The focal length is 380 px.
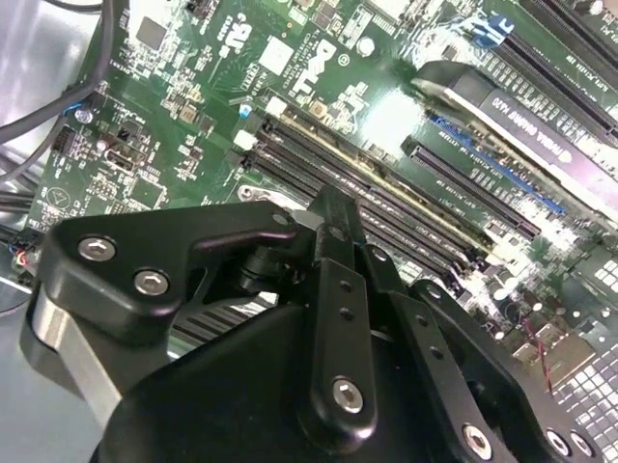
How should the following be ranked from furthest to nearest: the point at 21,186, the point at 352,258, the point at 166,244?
the point at 21,186, the point at 352,258, the point at 166,244

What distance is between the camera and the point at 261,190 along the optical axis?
0.210 metres

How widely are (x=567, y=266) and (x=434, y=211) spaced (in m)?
0.098

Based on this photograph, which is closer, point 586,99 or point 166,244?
point 166,244

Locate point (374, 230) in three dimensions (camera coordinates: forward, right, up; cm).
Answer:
(21.9, 3.8, 0.0)

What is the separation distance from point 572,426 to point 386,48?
16.3cm

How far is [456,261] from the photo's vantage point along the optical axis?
226mm

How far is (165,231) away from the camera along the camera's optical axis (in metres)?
0.085

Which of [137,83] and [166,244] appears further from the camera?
[137,83]

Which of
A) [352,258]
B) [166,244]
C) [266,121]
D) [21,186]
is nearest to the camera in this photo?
[166,244]

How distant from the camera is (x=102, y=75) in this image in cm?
17.4

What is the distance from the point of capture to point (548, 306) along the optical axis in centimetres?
24.1

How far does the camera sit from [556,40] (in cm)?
17.9

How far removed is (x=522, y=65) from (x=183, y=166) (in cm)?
17.4

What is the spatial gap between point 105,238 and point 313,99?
5.49 inches

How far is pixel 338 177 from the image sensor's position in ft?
0.675

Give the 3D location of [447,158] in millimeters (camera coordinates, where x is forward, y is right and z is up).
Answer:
(204, 75, 38)

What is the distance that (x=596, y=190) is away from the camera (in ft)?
0.442

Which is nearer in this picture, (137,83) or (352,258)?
(352,258)

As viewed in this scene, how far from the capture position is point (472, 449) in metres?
0.062

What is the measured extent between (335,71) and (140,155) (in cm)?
11.0

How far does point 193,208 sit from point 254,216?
0.017m

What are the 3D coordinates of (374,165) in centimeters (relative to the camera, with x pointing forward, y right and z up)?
(20.0, 3.5, 3.4)
